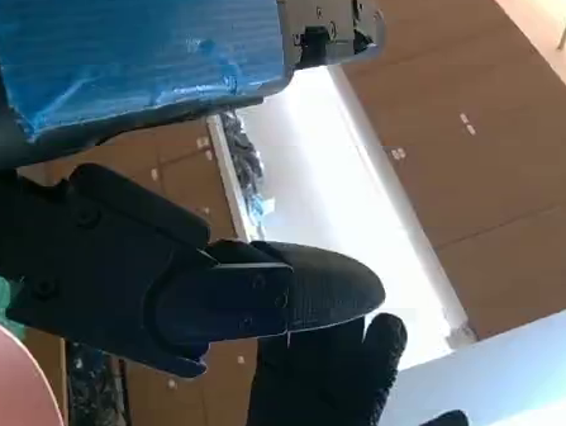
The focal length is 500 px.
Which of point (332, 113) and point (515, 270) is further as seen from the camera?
point (332, 113)

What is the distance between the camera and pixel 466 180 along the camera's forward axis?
194.9 cm

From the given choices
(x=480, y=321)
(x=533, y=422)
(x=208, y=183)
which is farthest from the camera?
(x=208, y=183)

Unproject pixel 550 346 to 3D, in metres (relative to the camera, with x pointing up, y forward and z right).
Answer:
(-0.251, 0.928, 0.503)

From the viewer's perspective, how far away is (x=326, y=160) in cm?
234.9

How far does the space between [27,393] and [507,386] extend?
82.9 cm

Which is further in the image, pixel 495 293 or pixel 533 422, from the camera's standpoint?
pixel 495 293

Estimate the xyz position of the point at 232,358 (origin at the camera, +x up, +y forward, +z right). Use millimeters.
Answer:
(-515, 1799, -180)

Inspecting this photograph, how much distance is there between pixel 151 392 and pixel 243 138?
1.270 m

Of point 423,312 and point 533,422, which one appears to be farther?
point 423,312

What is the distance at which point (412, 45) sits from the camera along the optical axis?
2.375 meters

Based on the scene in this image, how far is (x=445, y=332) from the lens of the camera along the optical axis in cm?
175.8

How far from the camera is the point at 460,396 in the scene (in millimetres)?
898

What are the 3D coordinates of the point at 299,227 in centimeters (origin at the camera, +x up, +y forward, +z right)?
(-6.2, 218.8, 7.3)

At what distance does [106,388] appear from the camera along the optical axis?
1715mm

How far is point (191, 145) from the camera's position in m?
2.429

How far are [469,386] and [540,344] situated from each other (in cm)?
16.3

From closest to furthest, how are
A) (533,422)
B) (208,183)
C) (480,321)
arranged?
(533,422) → (480,321) → (208,183)

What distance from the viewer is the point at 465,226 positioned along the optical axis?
1856 mm

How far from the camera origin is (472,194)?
191.2cm

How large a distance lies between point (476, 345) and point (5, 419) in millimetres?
837

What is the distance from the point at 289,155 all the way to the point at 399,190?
63.1cm

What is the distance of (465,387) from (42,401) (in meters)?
0.779
